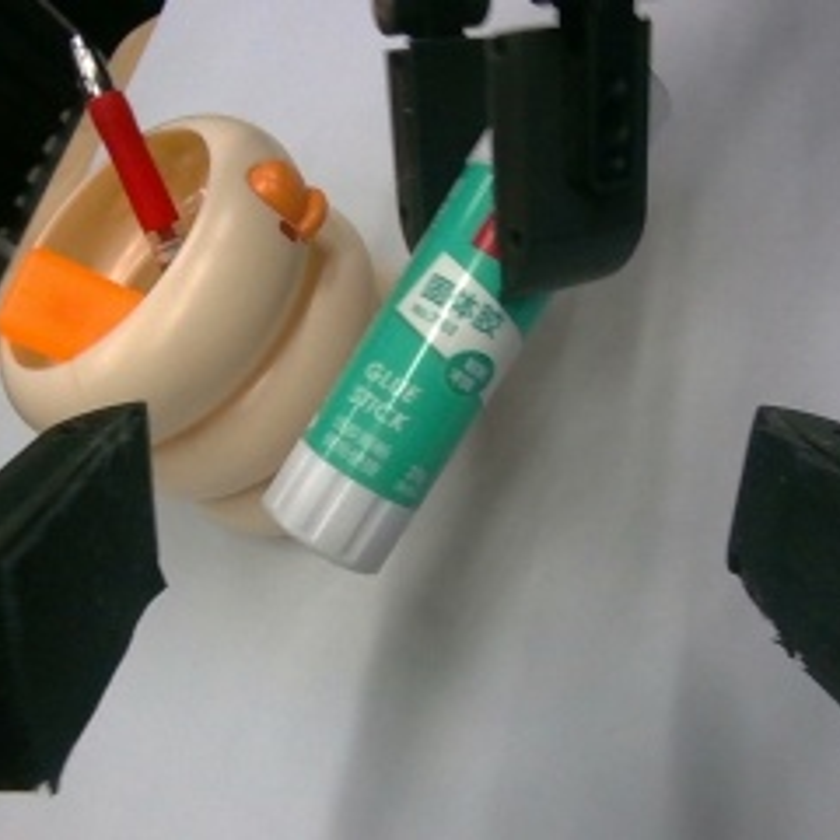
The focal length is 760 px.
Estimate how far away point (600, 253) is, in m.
0.118
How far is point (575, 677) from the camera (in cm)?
18.3
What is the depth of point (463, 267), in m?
0.123
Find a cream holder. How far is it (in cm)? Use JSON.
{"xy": [229, 351], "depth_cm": 18.1}
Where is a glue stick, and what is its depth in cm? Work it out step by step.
Pixel: (442, 341)
Endpoints: (371, 327), (488, 398)
Size in the image = sqrt((488 - 371)**2 + (398 - 327)**2) = 137 px
True size ~ 2.3 cm
Distance = focal length * true size / size in the image = 760 * 2.3 / 137 = 12.8 cm
